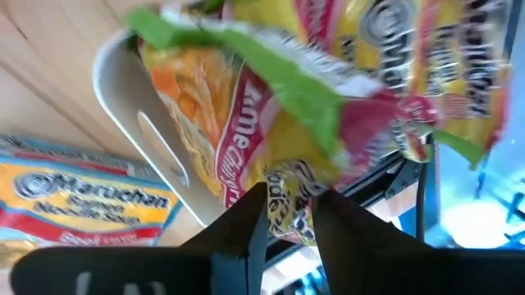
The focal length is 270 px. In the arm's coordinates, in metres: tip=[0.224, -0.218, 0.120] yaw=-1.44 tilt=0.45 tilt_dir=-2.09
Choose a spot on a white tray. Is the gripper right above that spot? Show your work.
White tray: pixel (125, 91)
Spot straight below the gripper: (291, 195)
Offset right in the image ≈ -0.059 m
Offset up in the image ≈ 0.028 m
Image right, in the arm's axes = (cos(yaw), sin(yaw)) = (cos(-1.44), sin(-1.44)) = (0.130, -0.991)
Image up, in the arm's axes = (-sin(yaw), cos(yaw)) = (0.991, 0.130)
Move = offset right * image right + offset up * image up = -0.059 * (0.130, -0.991) + 0.028 * (0.991, 0.130) = (0.020, 0.062) m
Goal = tip + move = (0.224, -0.218) + (0.020, 0.062) = (0.244, -0.156) m
Distance to move = sqrt(0.020^2 + 0.062^2) = 0.065 m
Lined up (within 0.02 m)? 0.065 >= 0.02, so no
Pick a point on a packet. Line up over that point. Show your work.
Packet: pixel (84, 197)
Spot straight below the gripper: (291, 195)
Offset right in the image ≈ -0.114 m
Offset up in the image ≈ -0.065 m
Image right, in the arm's axes = (cos(yaw), sin(yaw)) = (cos(-1.44), sin(-1.44)) = (0.130, -0.991)
Image up, in the arm's axes = (-sin(yaw), cos(yaw)) = (0.991, 0.130)
Move = offset right * image right + offset up * image up = -0.114 * (0.130, -0.991) + (-0.065) * (0.991, 0.130) = (-0.079, 0.105) m
Goal = tip + move = (0.224, -0.218) + (-0.079, 0.105) = (0.145, -0.113) m
Distance to move = sqrt((-0.079)^2 + 0.105^2) = 0.131 m
Already lined up (within 0.02 m)? 0.131 >= 0.02, so no
